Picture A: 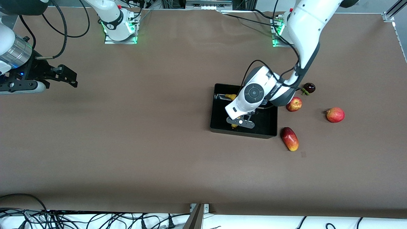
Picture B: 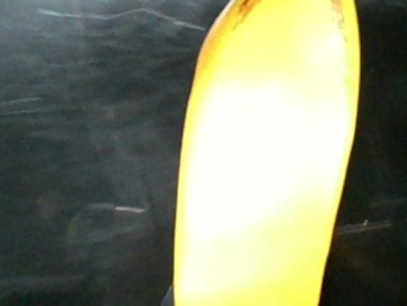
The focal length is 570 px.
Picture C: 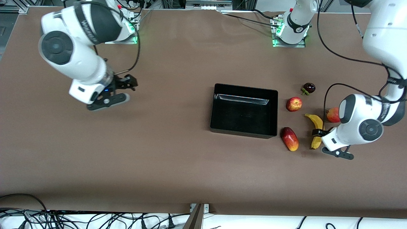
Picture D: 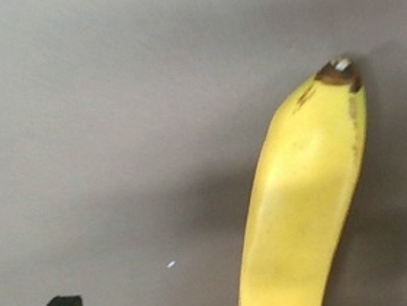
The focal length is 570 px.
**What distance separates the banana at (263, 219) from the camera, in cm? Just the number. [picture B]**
11.5

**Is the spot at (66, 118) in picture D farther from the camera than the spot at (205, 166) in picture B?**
Yes.

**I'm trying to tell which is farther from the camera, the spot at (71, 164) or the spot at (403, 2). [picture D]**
spot at (71, 164)

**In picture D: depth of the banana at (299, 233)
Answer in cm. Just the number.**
19.5

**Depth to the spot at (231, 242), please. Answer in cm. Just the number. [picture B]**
11.7

